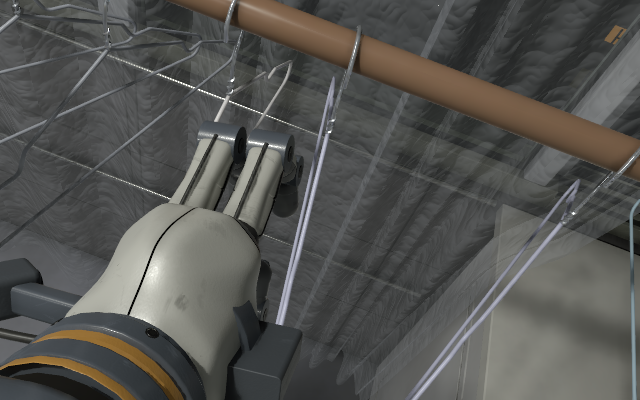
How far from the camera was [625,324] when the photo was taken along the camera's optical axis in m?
0.89

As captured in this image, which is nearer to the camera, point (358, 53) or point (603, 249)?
point (358, 53)

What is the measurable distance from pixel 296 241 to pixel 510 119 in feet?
0.77

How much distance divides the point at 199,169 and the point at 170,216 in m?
0.04

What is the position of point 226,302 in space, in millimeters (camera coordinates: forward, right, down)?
(178, -31, 34)

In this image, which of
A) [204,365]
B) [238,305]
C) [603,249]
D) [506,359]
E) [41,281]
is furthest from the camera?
[603,249]

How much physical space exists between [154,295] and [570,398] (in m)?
0.80

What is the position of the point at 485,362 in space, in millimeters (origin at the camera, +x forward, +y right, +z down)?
(801, 246, 241)

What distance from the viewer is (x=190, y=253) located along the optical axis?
6.81 inches

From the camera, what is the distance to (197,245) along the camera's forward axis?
176 mm

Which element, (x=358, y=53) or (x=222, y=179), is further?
(x=358, y=53)

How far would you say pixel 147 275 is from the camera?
0.545 feet

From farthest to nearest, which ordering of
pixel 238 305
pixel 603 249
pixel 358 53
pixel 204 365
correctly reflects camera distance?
1. pixel 603 249
2. pixel 358 53
3. pixel 238 305
4. pixel 204 365

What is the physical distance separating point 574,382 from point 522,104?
0.61m

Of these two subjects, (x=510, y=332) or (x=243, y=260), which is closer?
(x=243, y=260)

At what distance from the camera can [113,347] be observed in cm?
14.2

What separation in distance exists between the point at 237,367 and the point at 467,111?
10.13 inches

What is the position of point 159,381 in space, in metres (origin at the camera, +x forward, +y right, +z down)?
(0.142, -0.042, 0.048)

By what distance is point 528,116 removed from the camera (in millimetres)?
359

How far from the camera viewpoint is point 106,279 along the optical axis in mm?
170

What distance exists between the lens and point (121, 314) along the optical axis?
0.16m

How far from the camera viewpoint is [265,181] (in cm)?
22.3

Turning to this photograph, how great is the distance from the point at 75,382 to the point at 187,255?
5.2 centimetres
